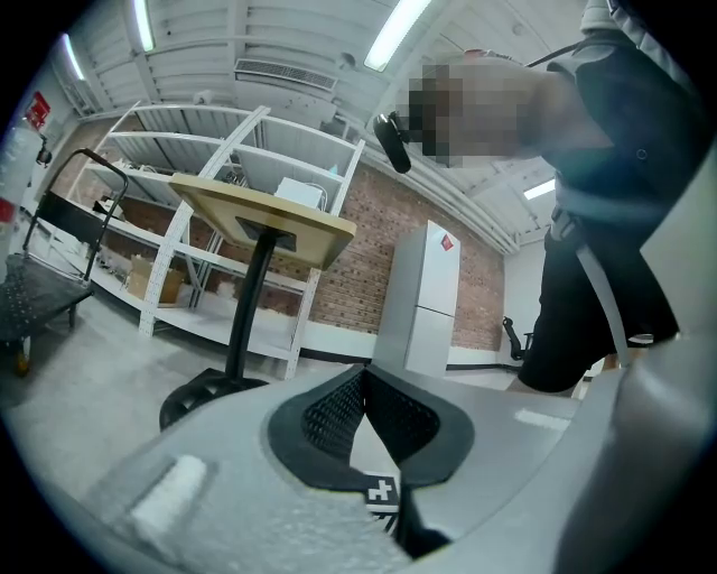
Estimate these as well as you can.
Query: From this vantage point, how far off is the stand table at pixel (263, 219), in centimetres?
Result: Approximately 47.4 cm
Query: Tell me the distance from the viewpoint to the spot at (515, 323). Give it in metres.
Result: Approximately 2.763 m
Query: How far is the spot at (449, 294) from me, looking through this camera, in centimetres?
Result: Approximately 152.3 cm
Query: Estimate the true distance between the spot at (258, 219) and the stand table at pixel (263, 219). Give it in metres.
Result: Approximately 0.028 m
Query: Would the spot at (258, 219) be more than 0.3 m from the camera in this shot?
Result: Yes
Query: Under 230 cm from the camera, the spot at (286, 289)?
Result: Yes
